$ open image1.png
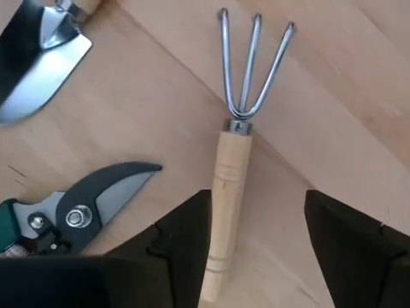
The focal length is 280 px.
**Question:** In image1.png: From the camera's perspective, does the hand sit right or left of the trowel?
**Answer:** right

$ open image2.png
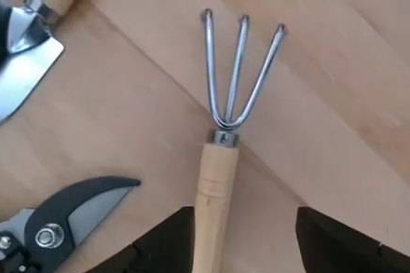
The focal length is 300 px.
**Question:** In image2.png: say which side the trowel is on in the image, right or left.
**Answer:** left

